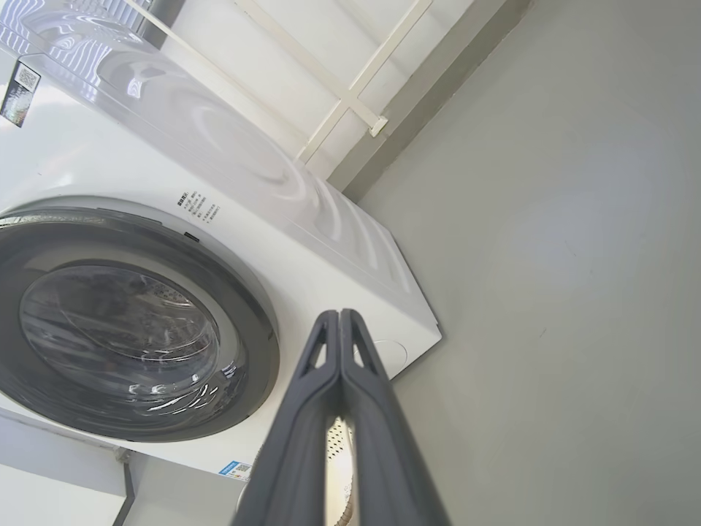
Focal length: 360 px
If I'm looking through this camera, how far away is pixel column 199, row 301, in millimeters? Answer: 467
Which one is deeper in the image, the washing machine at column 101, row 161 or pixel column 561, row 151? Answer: pixel column 561, row 151
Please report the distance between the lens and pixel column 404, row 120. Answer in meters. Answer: 1.18
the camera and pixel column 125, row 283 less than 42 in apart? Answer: Yep
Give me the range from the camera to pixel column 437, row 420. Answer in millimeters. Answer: 569
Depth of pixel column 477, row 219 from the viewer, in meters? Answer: 0.75
